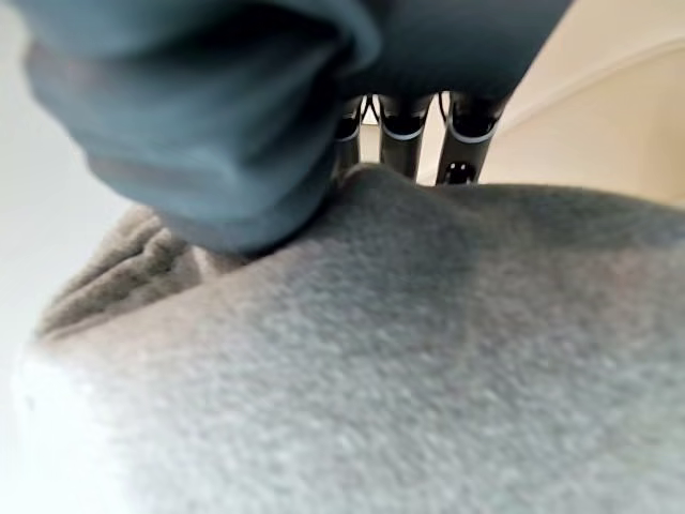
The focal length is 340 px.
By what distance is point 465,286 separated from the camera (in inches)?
2.68

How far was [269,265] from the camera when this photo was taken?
7.2 centimetres

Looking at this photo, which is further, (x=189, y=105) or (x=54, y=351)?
(x=54, y=351)

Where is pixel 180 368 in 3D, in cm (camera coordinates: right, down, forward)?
(-2.7, 1.8, 6.4)

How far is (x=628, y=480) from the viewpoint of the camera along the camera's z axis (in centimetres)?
5.4

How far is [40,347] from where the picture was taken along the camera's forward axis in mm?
69

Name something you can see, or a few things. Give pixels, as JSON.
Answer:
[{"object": "fabric", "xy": [428, 352]}]

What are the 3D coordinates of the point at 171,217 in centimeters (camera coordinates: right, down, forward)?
(-3.1, -1.1, 6.7)

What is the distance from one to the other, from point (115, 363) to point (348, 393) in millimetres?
45

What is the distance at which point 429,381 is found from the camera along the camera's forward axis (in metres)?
0.061

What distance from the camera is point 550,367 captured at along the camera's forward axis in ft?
0.200

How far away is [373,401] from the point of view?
0.198ft

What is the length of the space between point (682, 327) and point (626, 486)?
0.029 m

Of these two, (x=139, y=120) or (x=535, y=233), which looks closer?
(x=139, y=120)

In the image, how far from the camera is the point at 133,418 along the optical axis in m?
0.061

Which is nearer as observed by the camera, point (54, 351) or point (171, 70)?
point (171, 70)

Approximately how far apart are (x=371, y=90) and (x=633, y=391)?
80 mm
